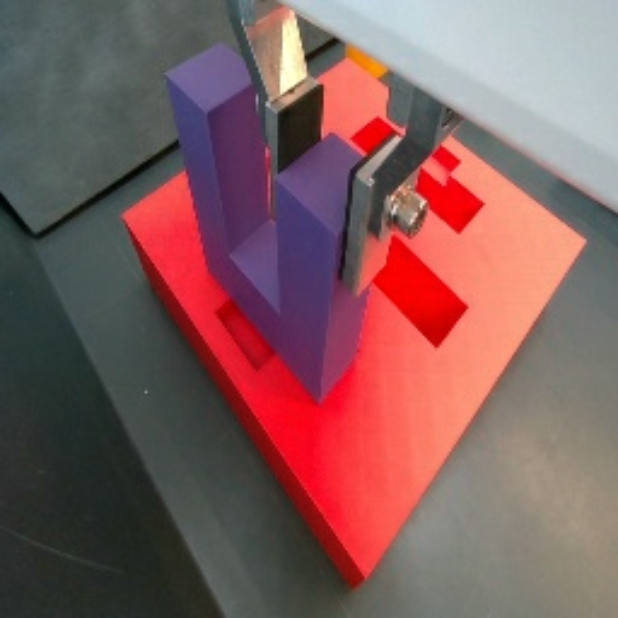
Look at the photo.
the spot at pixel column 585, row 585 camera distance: 21.7 centimetres
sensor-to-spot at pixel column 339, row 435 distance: 19.8 centimetres
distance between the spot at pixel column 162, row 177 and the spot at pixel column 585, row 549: 38.8 centimetres
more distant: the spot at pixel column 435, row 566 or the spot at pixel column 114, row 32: The spot at pixel column 114, row 32
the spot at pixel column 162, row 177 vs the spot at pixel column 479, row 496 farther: The spot at pixel column 162, row 177
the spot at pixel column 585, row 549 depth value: 22.4 centimetres
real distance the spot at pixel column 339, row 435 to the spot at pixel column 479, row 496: 10.7 centimetres
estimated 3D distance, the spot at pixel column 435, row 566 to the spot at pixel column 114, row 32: 40.5 centimetres
